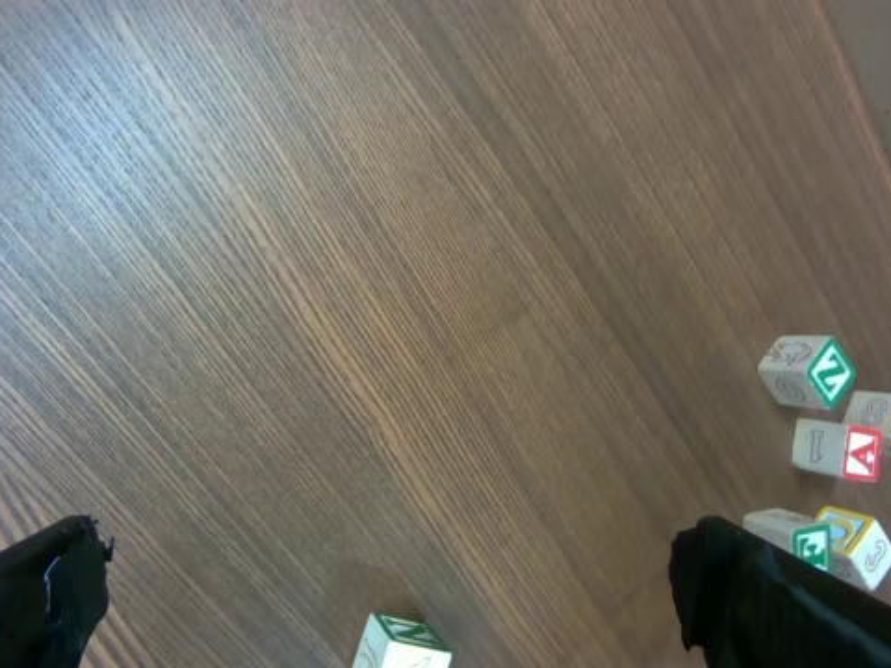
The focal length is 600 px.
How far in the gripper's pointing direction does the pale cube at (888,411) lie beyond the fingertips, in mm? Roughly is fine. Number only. 223
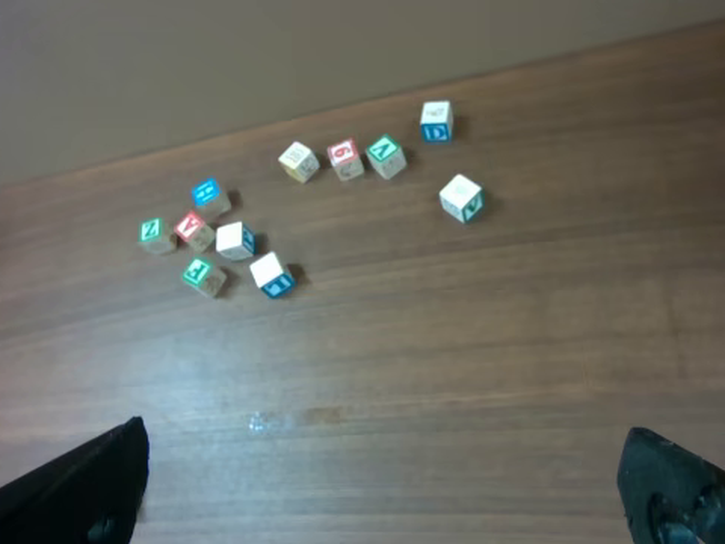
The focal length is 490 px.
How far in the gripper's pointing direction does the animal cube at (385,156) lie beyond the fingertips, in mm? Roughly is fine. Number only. 447
